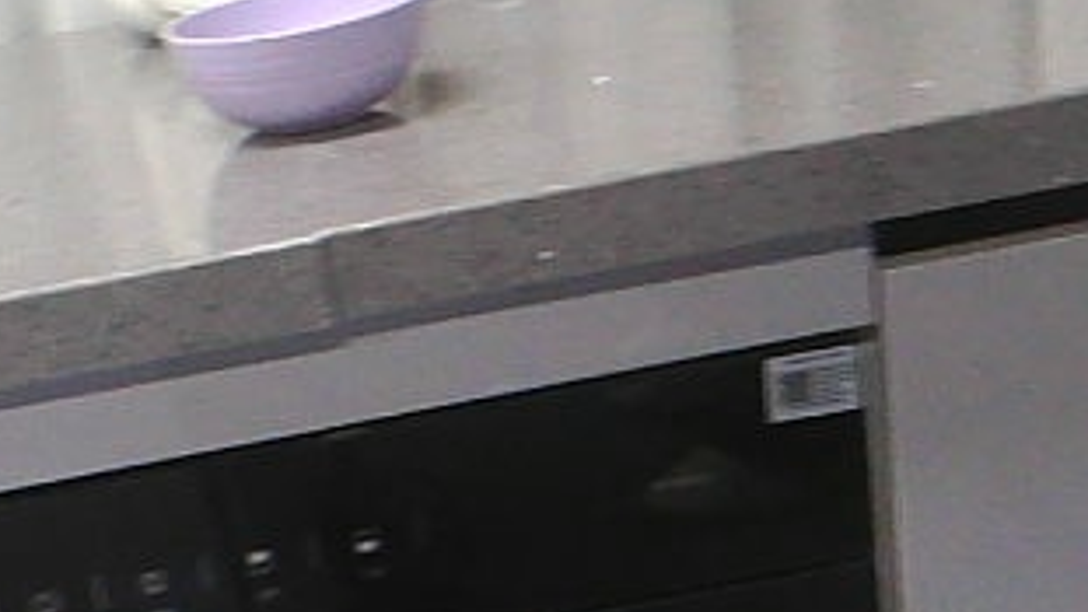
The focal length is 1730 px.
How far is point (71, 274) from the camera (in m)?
0.706
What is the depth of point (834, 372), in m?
0.734
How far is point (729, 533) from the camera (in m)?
0.756
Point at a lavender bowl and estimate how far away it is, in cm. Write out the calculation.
Position in the image: (302, 57)
Edge pixels: (189, 76), (417, 38)
Span in pixels = sqrt((417 - 189)**2 + (76 - 38)**2) = 231 px
Real span ~ 11.2 cm
Distance = focal length * real span / span in pixels = 1730 * 11.2 / 231 = 83.9 cm
